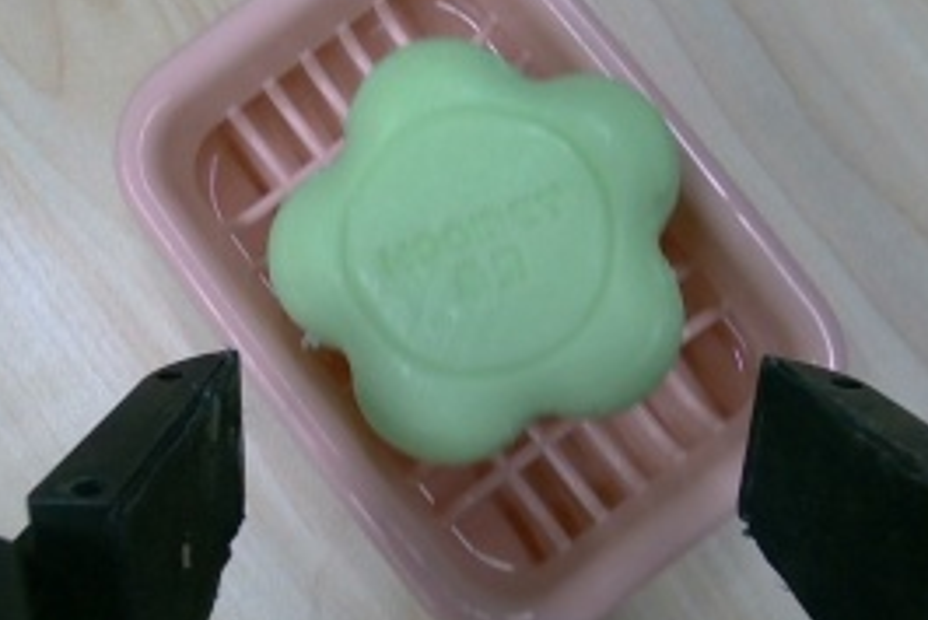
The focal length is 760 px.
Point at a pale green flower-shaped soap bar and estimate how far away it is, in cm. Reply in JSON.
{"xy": [467, 264], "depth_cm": 10.9}
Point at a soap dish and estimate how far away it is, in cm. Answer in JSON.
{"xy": [520, 537], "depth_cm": 14.1}
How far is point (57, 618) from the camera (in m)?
0.06
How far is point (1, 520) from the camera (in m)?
0.16
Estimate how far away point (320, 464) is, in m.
0.13
